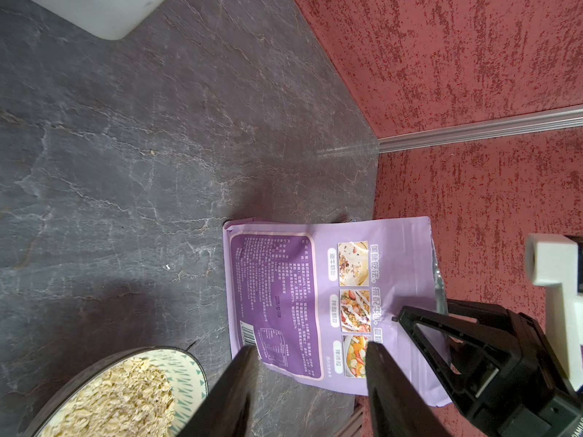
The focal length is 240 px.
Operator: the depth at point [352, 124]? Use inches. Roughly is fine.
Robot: 23 in
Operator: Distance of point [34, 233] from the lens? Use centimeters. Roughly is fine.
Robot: 18 cm
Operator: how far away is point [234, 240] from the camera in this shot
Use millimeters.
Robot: 293 mm
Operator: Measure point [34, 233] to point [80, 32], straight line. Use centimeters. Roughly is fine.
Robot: 14 cm
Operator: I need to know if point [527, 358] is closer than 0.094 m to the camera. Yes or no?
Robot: no
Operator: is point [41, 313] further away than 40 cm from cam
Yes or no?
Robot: no
